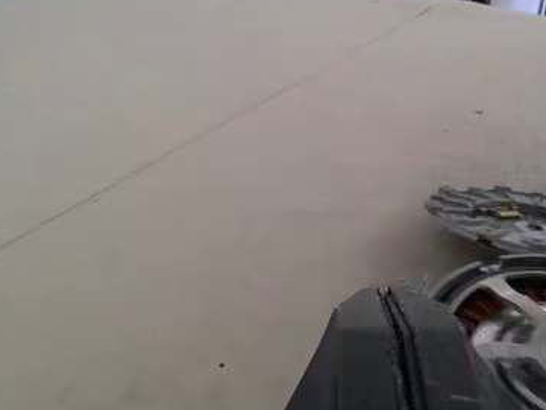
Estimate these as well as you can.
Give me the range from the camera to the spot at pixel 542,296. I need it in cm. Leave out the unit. 17.8
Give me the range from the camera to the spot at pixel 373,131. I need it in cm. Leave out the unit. 35.2
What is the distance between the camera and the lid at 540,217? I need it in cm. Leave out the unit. 23.3
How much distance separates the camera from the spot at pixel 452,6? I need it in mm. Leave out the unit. 619
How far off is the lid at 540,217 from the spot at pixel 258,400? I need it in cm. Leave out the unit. 13.6
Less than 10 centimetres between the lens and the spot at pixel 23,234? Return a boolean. false
